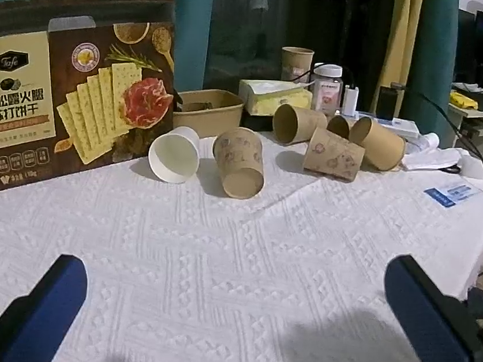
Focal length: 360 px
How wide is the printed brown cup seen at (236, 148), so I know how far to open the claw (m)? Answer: Looks like 0.058 meters.
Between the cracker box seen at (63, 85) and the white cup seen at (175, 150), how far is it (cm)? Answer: I get 18.4 centimeters.
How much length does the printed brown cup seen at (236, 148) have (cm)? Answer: I make the printed brown cup seen at (236, 148) about 10.1 centimeters.
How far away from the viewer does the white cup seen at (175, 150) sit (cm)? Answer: I'd estimate 49.4 centimeters.
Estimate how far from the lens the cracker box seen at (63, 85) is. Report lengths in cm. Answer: 43.9 centimeters or so.
